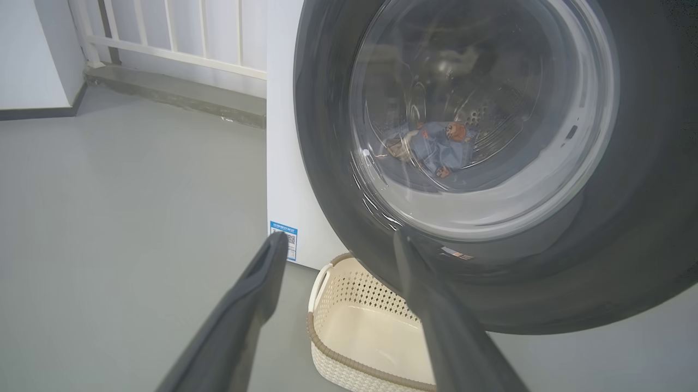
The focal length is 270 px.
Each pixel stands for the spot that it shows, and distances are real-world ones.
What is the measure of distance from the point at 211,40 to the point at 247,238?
0.855m

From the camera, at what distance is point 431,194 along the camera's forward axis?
47.8cm

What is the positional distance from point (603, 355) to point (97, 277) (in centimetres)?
112.7

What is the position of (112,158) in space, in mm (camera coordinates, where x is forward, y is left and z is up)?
(846, 783, 106)

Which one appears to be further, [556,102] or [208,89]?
[208,89]

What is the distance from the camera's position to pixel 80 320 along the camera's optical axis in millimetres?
453

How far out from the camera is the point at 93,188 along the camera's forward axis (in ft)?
2.389

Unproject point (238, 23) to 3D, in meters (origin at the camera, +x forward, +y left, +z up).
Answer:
(0.952, 0.410, 0.615)

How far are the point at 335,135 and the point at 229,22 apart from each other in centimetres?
88.7

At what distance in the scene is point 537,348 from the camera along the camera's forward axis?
0.572 m

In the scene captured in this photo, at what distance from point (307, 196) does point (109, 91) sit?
53.06 inches

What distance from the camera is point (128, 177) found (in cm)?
79.1

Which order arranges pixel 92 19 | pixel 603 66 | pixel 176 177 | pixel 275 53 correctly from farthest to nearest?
pixel 92 19
pixel 176 177
pixel 275 53
pixel 603 66

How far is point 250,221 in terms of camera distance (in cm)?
73.6

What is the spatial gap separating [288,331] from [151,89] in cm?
120.9

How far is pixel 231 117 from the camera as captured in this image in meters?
1.105

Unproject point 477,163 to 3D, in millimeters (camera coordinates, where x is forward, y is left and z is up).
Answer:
(480, -230, 49)

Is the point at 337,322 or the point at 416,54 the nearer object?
the point at 416,54

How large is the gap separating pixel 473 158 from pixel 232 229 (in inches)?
23.93

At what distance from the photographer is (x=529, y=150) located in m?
0.415

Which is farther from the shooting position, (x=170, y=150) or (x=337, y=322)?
(x=170, y=150)

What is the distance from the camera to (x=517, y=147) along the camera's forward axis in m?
0.429

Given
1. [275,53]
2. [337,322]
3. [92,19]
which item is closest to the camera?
[275,53]
